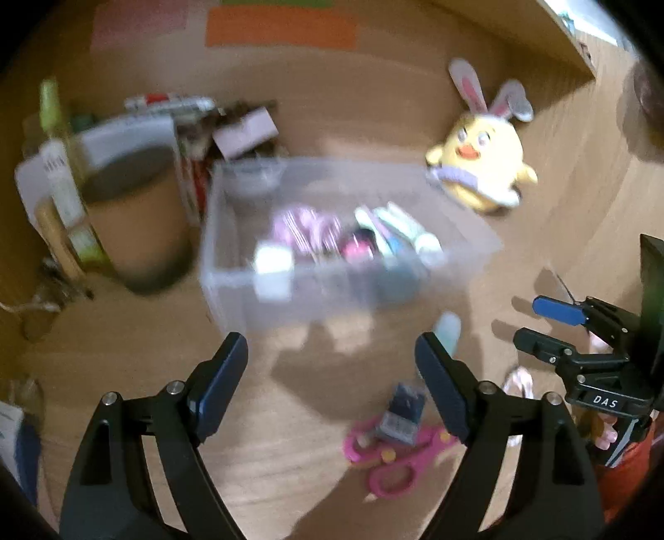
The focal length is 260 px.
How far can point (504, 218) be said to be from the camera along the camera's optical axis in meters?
0.421

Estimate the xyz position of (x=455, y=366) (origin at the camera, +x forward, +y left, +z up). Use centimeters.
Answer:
(8.2, -4.6, -3.6)

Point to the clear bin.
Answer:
(345, 266)

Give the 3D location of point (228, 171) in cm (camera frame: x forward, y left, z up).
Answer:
(23.6, 10.7, 10.1)

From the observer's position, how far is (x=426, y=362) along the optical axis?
97 millimetres

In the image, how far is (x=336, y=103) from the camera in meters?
0.332

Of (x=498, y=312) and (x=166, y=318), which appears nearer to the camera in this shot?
(x=166, y=318)

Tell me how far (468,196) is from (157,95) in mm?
494

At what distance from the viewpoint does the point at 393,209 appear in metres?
0.330

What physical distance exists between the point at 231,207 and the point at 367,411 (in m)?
0.248

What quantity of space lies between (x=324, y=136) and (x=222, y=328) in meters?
0.328

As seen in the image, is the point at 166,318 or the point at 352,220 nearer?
the point at 166,318

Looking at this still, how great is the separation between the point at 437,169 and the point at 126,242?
1.436 feet

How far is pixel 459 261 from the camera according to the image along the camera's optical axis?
207 mm

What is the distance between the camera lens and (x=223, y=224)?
8.26 inches

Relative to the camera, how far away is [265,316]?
177mm

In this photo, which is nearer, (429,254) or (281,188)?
(429,254)

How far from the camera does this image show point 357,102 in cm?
33.9
